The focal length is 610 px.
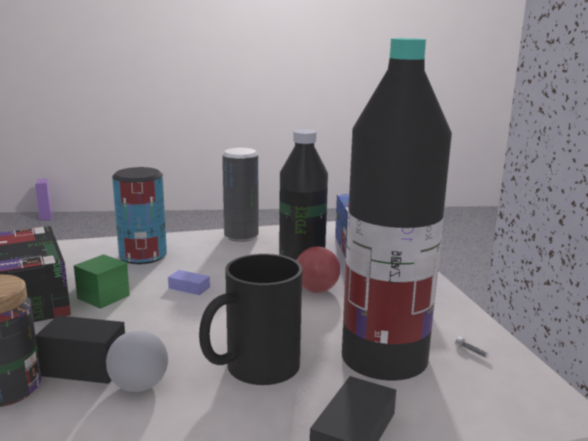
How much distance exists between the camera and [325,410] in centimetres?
49.9

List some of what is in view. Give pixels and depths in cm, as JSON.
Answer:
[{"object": "ball", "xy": [137, 361], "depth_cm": 53.3}, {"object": "bottle", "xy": [395, 220], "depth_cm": 53.1}, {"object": "cube", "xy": [101, 281], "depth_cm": 70.4}, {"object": "bolt", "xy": [462, 343], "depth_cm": 63.7}]

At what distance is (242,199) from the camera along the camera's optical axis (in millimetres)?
894

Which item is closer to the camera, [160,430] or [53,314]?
[160,430]

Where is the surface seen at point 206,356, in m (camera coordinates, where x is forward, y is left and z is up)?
(0.550, 0.078, -0.123)

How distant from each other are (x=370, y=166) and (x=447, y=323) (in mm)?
255

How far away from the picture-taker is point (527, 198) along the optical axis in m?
1.018

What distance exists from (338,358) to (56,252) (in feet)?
1.120

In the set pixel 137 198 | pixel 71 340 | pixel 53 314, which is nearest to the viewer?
pixel 71 340

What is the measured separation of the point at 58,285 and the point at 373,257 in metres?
0.359

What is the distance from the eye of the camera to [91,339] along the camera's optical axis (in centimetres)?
56.2

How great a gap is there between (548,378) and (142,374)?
38.4cm

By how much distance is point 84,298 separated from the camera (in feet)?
2.378

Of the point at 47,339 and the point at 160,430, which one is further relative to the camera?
the point at 47,339

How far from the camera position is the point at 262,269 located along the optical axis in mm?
609

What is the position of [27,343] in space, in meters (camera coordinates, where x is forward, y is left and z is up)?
(0.533, 0.232, -0.107)

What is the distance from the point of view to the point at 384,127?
0.514m

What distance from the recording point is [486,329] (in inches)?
26.76
